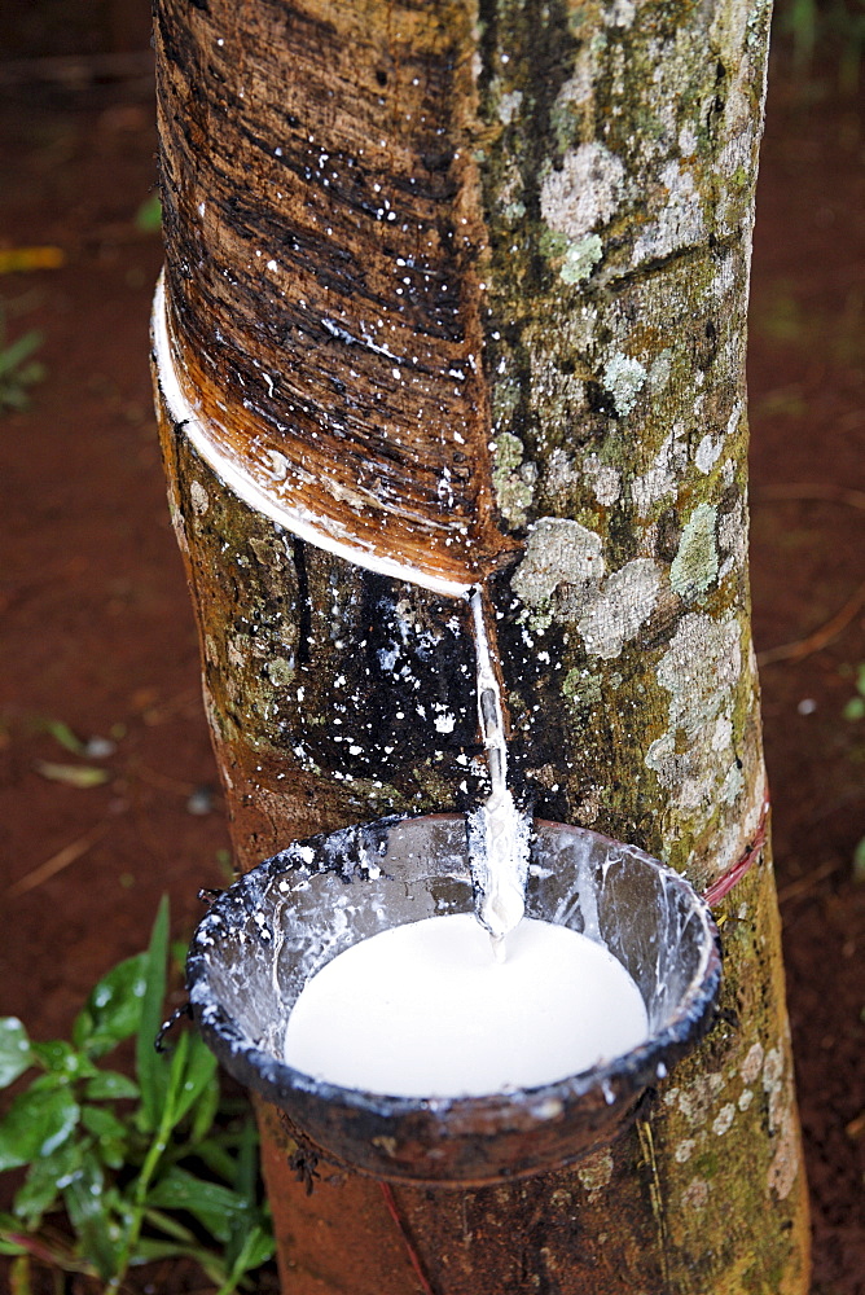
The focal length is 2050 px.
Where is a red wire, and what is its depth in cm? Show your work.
Position in the image: (740, 864)
Opposite edges: (711, 905), (768, 798)
Size in pixels = sqrt((768 - 711)**2 + (905 - 798)**2) = 121 px
Physical size ~ 3.7 cm
Depth = focal length * physical size / size in pixels = 2050 * 3.7 / 121 = 62.7 cm
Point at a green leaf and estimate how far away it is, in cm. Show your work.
Position in the image: (150, 1024)
Opposite edges: (148, 1128), (163, 895)
Size in pixels = sqrt((163 - 148)**2 + (1128 - 895)**2) = 233 px
Physical size ~ 8.5 cm
Depth = focal length * physical size / size in pixels = 2050 * 8.5 / 233 = 74.8 cm
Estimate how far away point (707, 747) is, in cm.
60.1
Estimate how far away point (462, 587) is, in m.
0.56
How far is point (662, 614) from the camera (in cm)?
57.5
